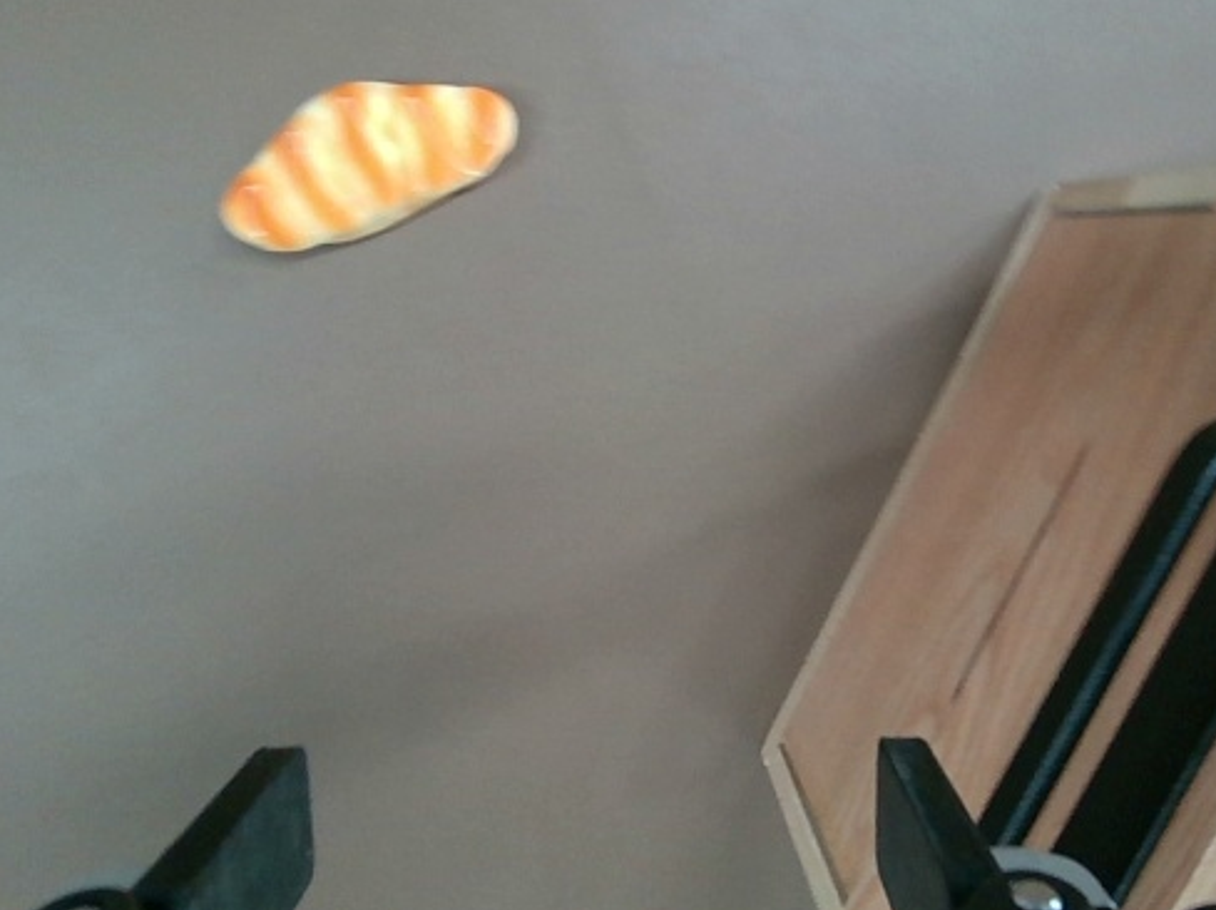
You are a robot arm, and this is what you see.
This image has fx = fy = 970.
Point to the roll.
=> (369,165)
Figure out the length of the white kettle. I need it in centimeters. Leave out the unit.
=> white kettle not visible
